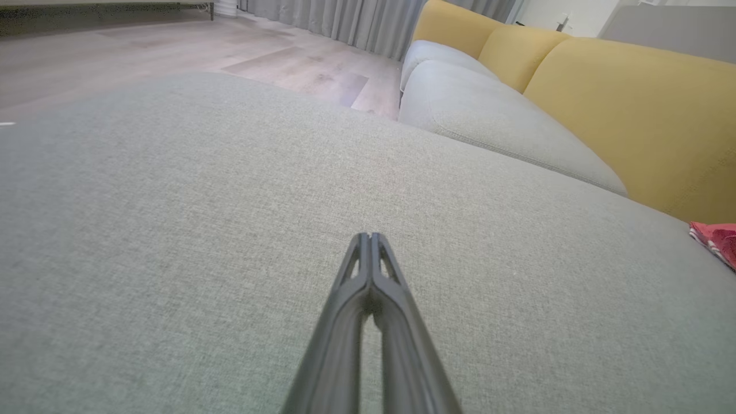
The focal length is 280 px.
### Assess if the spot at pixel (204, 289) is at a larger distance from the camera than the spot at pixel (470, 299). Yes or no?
No

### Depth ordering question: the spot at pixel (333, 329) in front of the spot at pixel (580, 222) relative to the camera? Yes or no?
Yes

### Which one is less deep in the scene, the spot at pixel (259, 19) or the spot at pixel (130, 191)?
The spot at pixel (130, 191)

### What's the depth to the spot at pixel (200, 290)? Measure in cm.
14.9 centimeters

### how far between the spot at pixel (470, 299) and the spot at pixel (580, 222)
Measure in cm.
20.7 centimeters

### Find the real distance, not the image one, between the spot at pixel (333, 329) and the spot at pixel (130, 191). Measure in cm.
19.6 centimeters

